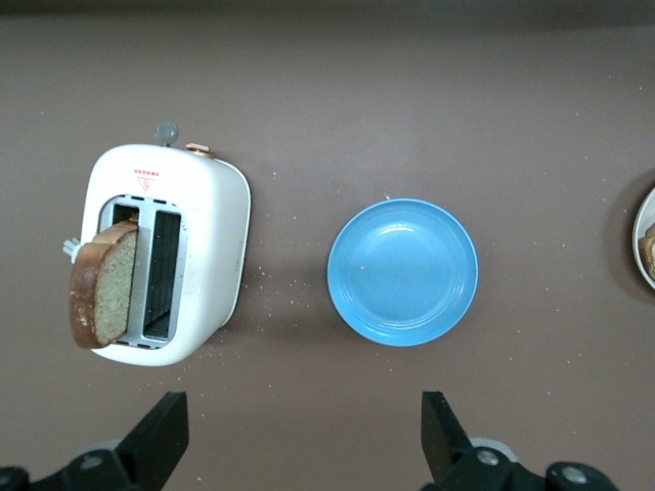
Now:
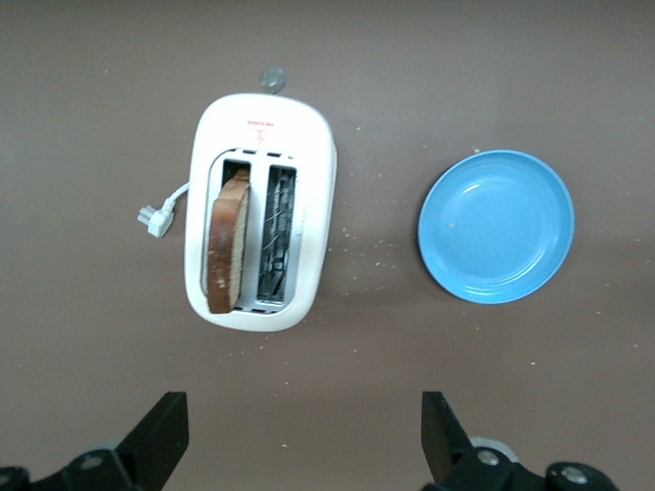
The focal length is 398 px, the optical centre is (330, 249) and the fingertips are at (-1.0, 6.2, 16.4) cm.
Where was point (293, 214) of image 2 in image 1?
[177, 256]
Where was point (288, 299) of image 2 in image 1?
[171, 335]
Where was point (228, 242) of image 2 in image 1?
[90, 284]
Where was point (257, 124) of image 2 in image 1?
[143, 173]
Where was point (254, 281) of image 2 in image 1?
[140, 318]
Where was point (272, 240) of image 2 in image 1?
[164, 279]
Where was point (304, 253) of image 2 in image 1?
[185, 293]
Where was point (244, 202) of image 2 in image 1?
[124, 244]
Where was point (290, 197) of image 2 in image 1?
[177, 240]
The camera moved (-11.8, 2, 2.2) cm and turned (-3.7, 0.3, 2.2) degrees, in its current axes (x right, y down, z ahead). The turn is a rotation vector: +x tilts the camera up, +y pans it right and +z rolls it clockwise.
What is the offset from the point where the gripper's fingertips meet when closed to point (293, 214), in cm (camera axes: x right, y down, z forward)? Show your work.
In image 1: (177, 256)
Lens distortion: small
With the camera's turn undone = (177, 256) rotated by (3.7, -0.3, -2.2) degrees = (174, 236)
Parallax in x = 174 - 293 = -119 px
Pixels from centre = 174 - 330 = -156 px
Depth = (focal length * move right - pixels from centre * move ahead) / parallax = (398 * (-11.8) - (-156) * 2.2) / (-119) = (-4696.4 - (-343.2)) / (-119) = -4353.2 / (-119) = 36.6 cm
Right of the camera = (x - centre x) * depth / focal length = (293 - 330) * 36.6 / 398 = -3.4 cm
Down from the camera = (y - centre y) * depth / focal length = (214 - 249) * 36.6 / 398 = -3.2 cm
From the fingertips = (right, down, depth) - fingertips = (-3.4, -3.2, 36.6) - (-1.0, 6.2, 16.4) = (-2.4, -9.4, 20.2) cm
Between the fingers? no
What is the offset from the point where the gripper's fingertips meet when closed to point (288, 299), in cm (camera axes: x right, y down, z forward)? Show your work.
In image 1: (171, 335)
Lens distortion: small
With the camera's turn undone = (171, 335) rotated by (3.7, -0.3, -2.2) degrees = (173, 315)
Parallax in x = 173 - 288 = -115 px
Pixels from centre = 173 - 330 = -157 px
Depth = (focal length * move right - pixels from centre * move ahead) / parallax = (398 * (-11.8) - (-157) * 2.2) / (-115) = (-4696.4 - (-345.4)) / (-115) = -4351 / (-115) = 37.8 cm
Right of the camera = (x - centre x) * depth / focal length = (288 - 330) * 37.8 / 398 = -4.0 cm
Down from the camera = (y - centre y) * depth / focal length = (299 - 249) * 37.8 / 398 = 4.7 cm
From the fingertips = (right, down, depth) - fingertips = (-4.0, 4.7, 37.8) - (-1.0, 6.2, 16.4) = (-3.0, -1.5, 21.4) cm
Between the fingers? no
